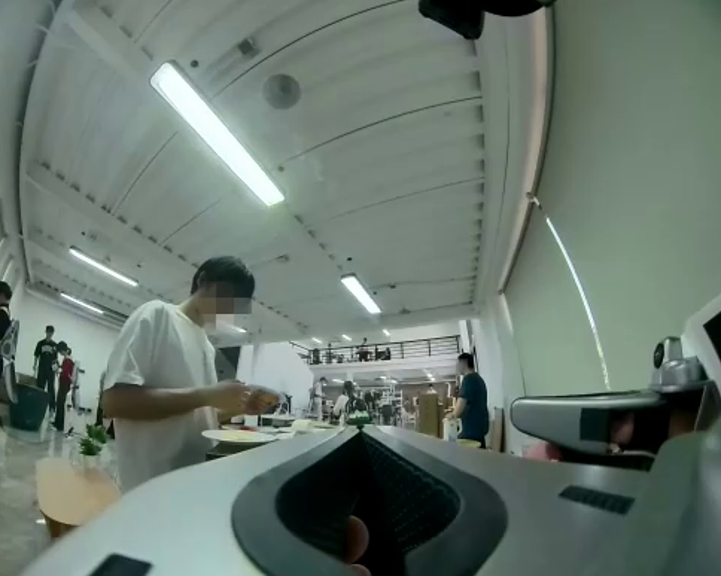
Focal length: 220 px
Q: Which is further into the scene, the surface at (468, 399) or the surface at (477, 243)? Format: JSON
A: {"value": "surface at (477, 243)"}
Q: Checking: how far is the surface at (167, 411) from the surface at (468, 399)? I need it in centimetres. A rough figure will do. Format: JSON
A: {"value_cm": 250}
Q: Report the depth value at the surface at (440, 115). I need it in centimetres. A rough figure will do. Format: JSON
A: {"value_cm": 136}
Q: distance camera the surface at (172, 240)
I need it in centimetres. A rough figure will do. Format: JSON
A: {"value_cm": 235}
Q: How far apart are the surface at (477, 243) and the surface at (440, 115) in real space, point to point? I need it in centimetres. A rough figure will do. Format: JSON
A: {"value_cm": 158}
